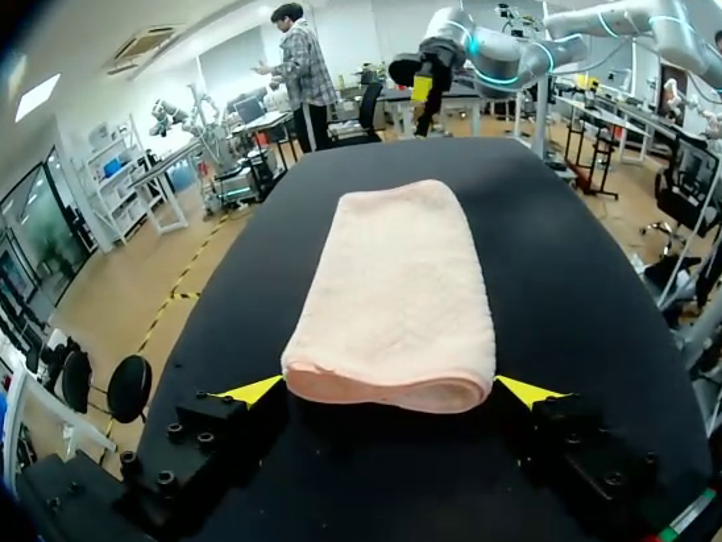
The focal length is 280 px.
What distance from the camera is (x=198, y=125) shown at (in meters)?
1.97

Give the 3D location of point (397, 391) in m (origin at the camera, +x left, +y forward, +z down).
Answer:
(-0.026, 0.194, 0.089)

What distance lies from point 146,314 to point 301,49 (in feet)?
7.31

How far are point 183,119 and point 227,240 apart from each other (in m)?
1.19

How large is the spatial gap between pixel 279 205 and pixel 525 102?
3702mm

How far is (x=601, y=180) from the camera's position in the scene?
1.79m

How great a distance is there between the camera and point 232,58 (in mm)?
3217

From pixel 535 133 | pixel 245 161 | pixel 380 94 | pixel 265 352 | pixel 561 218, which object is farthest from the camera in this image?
pixel 245 161

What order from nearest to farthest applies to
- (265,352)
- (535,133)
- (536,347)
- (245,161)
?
1. (536,347)
2. (265,352)
3. (535,133)
4. (245,161)

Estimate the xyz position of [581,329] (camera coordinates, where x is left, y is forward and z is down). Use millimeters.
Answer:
(-241, 232, 64)

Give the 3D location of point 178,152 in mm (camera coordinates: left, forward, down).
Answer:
(2021, 2375, -1286)

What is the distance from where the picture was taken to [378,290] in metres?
0.30

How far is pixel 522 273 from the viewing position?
12.17 inches

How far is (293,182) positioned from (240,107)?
1.81 m

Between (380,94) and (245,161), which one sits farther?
(245,161)

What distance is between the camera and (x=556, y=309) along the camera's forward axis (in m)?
0.26

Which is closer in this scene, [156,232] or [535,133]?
[535,133]

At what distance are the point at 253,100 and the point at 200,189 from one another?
1338mm

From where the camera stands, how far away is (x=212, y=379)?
10.65 inches

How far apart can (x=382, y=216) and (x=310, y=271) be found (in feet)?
0.42

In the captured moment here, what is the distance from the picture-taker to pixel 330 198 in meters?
0.54

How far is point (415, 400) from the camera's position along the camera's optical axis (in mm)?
202

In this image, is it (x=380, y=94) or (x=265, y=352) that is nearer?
(x=265, y=352)
